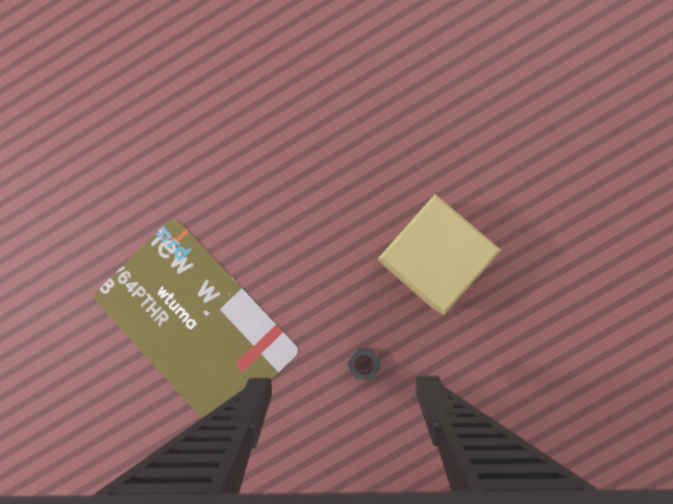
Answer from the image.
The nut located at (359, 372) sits 7.6 in from the camera.
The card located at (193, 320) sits 8.0 in from the camera.
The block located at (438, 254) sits 6.5 in from the camera.
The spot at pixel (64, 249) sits 8.3 in from the camera.
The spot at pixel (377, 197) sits 7.9 in from the camera.
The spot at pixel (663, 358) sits 7.5 in from the camera.
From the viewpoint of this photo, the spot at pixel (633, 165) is 7.6 in away.
